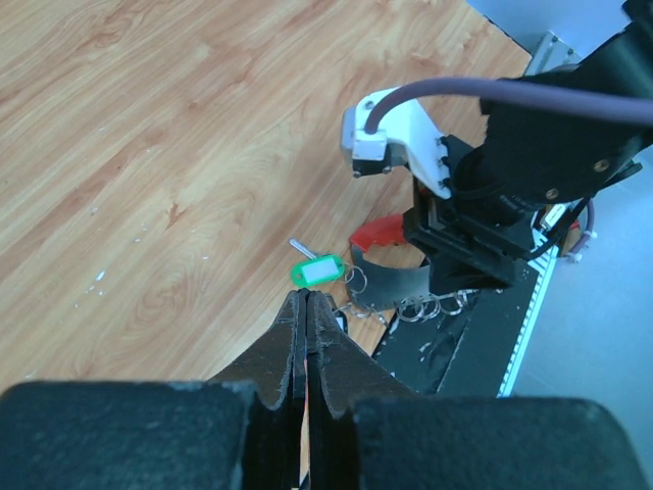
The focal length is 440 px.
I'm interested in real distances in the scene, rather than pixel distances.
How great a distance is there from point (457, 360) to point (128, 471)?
404mm

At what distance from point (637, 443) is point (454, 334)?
225mm

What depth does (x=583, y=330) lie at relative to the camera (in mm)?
471

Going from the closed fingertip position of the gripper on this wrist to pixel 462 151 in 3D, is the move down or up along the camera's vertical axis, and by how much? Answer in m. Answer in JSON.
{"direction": "up", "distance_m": 0.085}

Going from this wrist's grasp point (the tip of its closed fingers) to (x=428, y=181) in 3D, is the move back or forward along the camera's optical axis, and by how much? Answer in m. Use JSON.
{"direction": "forward", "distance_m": 0.121}

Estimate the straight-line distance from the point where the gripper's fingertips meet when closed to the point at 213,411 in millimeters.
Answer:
118

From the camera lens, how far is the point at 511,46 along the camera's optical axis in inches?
24.21

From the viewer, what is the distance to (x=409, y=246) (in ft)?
1.418

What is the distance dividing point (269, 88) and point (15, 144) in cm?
22.8

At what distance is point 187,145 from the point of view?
38.4cm

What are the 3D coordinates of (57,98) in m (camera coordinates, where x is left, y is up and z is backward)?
(0.223, 0.122, -0.356)

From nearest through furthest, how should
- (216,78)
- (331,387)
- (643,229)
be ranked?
(331,387) → (216,78) → (643,229)

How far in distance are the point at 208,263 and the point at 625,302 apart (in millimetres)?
466

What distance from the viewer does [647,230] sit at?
573 millimetres

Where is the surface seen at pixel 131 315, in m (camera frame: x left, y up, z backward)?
(0.144, -0.052, -0.318)

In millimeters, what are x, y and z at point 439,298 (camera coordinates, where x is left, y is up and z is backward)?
(-105, -50, -415)

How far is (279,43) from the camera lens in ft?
1.525

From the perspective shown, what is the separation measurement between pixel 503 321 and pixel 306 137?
26.3 cm

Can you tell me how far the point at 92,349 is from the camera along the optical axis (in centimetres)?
30.2

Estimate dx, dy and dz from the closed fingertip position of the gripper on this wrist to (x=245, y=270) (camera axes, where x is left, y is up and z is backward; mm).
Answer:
(60, -2, -214)

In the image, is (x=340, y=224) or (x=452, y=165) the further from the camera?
(x=340, y=224)

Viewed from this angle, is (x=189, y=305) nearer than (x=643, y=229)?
Yes

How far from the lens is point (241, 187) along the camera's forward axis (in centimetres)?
38.8

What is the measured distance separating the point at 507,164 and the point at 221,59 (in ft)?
1.081

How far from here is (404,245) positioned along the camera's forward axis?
43.1 cm

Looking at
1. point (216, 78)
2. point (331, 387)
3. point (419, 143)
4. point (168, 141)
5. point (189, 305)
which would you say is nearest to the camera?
point (331, 387)

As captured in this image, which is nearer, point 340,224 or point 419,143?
point 419,143
